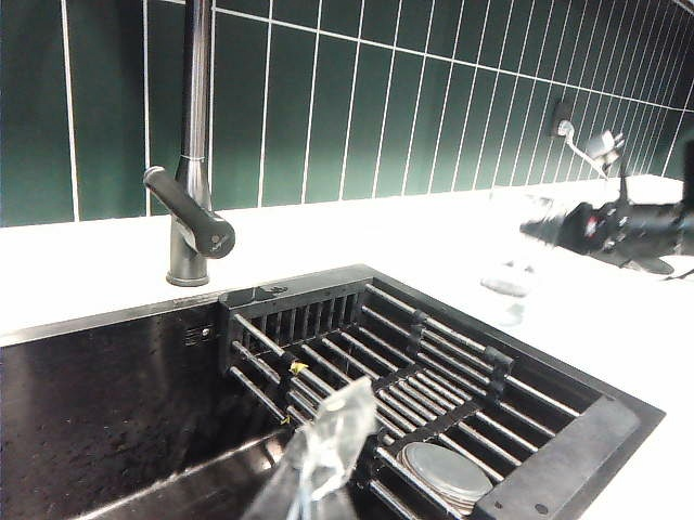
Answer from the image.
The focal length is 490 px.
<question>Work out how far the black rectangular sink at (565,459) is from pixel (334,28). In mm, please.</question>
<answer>Around 590 millimeters.</answer>
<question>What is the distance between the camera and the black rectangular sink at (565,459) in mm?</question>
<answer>About 349 millimeters from the camera.</answer>
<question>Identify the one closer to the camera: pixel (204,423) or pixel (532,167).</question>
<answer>Pixel (204,423), by the look of it.</answer>
